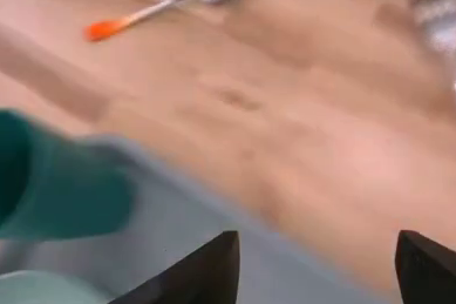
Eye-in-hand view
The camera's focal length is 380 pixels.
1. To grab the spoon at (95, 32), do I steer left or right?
Should be left.
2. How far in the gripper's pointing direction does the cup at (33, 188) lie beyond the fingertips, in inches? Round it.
About 4 inches, forward only.
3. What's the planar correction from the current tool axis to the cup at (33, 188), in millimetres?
It's 151 millimetres to the left and 20 millimetres down.
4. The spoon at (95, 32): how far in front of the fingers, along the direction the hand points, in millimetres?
The spoon at (95, 32): 302 millimetres.
